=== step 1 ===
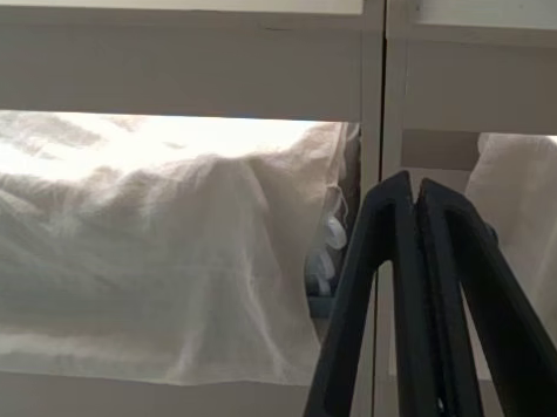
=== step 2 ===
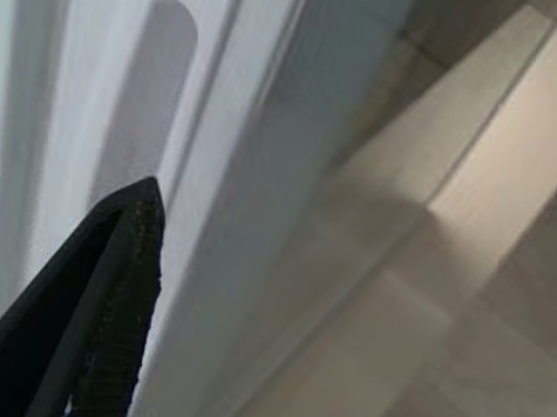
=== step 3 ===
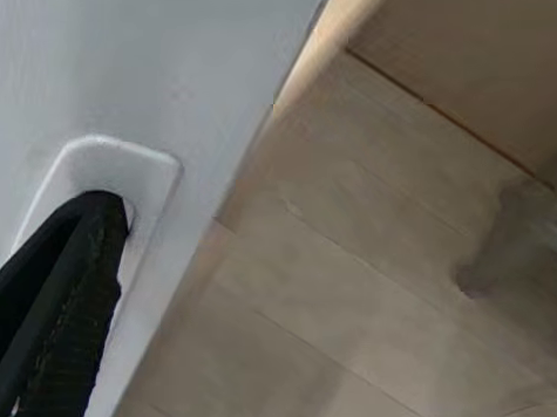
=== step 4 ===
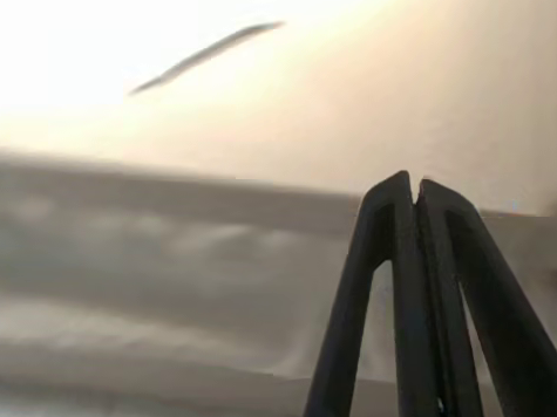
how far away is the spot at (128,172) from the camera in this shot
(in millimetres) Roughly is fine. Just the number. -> 596
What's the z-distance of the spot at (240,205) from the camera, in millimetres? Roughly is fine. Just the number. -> 612
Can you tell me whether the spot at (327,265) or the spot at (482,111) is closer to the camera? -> spot at (482,111)
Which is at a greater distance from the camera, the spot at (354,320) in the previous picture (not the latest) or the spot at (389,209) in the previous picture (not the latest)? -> spot at (389,209) in the previous picture (not the latest)
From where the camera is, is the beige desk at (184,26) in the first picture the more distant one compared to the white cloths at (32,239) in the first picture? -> No.
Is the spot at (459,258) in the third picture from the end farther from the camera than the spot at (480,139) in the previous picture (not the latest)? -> No.
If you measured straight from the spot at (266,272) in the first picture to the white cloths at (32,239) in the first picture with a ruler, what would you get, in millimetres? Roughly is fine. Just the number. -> 279
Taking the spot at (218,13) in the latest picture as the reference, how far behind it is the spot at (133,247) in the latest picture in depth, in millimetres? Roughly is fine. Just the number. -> 340
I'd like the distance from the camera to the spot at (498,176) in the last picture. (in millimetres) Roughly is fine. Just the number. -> 572
